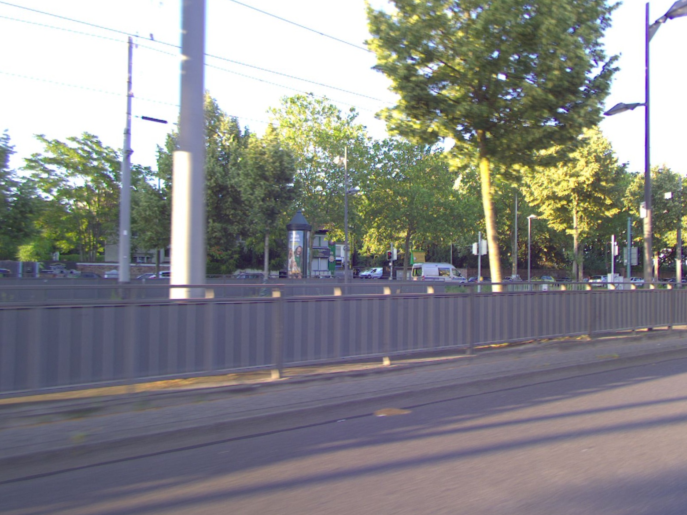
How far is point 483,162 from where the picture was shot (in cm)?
753

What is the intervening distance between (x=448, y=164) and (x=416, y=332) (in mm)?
4424

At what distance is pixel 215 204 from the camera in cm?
2769

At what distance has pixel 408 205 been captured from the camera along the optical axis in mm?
35326

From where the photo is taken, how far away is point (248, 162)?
16534 millimetres

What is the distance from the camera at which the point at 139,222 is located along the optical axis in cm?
2493

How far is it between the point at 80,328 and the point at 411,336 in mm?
3645

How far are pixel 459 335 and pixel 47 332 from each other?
15.7 ft

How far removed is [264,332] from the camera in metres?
4.58

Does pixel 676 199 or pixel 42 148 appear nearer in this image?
pixel 676 199

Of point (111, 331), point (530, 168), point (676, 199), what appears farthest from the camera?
point (676, 199)

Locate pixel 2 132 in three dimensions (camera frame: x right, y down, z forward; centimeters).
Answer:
(-987, -348, 1259)

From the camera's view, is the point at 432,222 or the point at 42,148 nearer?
the point at 432,222

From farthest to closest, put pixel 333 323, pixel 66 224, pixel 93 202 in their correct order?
pixel 93 202, pixel 66 224, pixel 333 323

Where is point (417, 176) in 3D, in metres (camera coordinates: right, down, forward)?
(6.17, -6.51, 36.40)

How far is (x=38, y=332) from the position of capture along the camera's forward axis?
3.58 meters

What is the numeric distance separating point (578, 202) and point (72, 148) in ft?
130

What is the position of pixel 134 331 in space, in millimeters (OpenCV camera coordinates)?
(-1901, 644, 3926)

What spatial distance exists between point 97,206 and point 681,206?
155ft

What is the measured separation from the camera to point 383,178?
36.8 metres

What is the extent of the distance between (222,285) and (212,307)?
224 millimetres

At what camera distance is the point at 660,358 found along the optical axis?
23.8 feet
